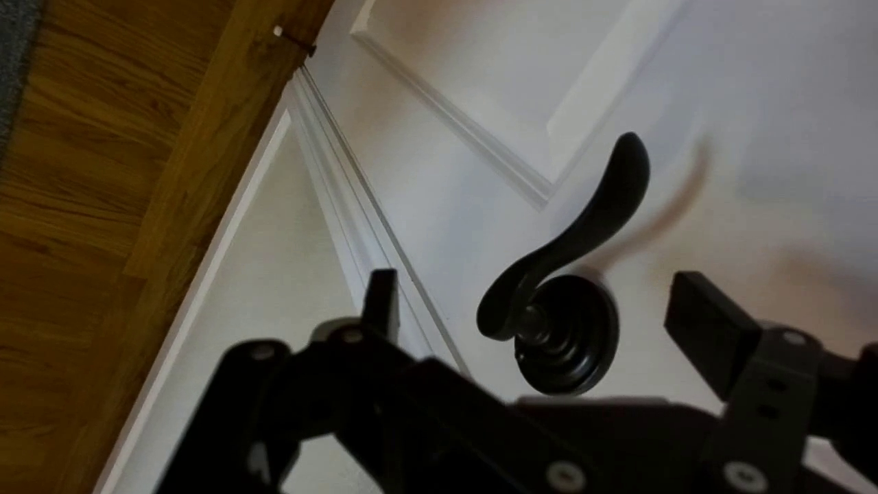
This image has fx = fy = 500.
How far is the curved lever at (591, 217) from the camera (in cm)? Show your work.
Physical size ≈ 10.7 cm
Edge pixels: (488, 336), (647, 154)
Apparent size = √((647 − 488)² + (336 − 154)²) = 242 px
Depth = focal length × physical size / apparent size = 500 × 10.7 / 242 = 22.1 cm
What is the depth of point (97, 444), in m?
1.35
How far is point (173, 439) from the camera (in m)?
0.92
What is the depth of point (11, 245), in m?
1.01
